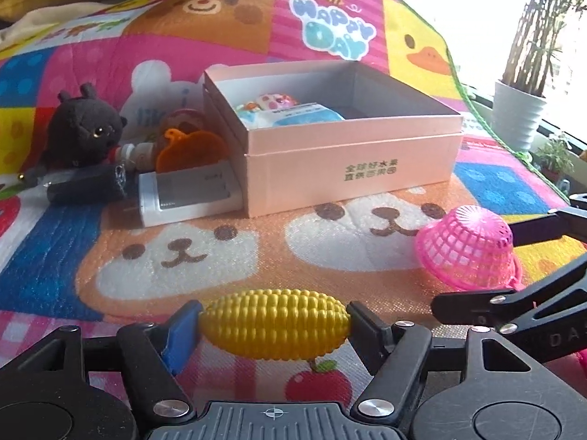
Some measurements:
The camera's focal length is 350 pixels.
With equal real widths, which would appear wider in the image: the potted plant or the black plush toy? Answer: The black plush toy.
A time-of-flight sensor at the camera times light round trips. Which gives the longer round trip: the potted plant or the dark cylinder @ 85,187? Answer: The potted plant.
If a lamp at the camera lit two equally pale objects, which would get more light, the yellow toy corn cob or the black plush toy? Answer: The yellow toy corn cob.
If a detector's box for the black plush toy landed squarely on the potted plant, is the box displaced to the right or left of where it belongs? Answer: Right.
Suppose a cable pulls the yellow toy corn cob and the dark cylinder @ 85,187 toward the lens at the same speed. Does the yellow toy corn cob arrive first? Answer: Yes.
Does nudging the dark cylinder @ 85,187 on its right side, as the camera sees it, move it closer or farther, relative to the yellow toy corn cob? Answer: Farther.
